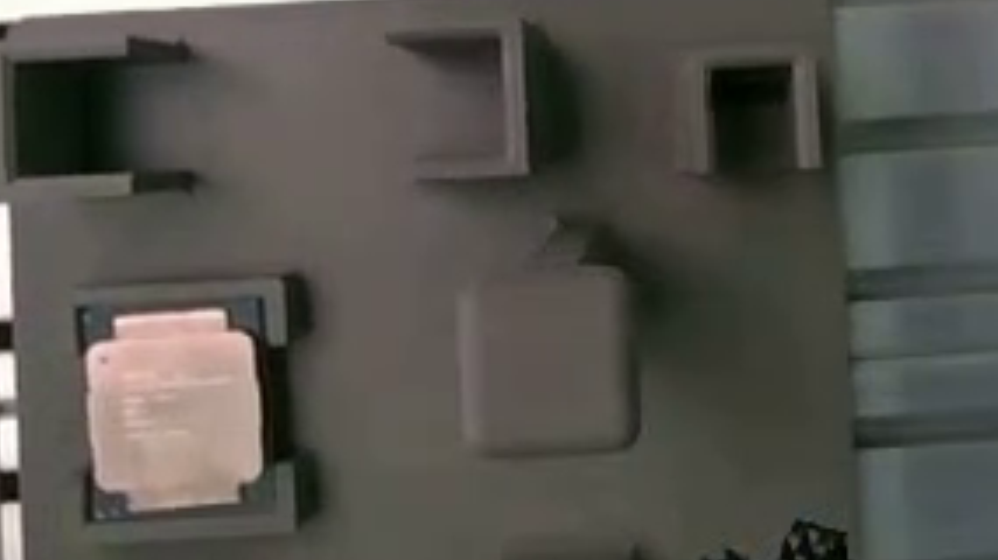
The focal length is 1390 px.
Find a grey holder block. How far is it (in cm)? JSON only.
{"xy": [744, 99], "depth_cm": 35.9}
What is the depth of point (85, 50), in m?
0.328
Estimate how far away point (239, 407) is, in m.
0.349
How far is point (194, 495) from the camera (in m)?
0.349
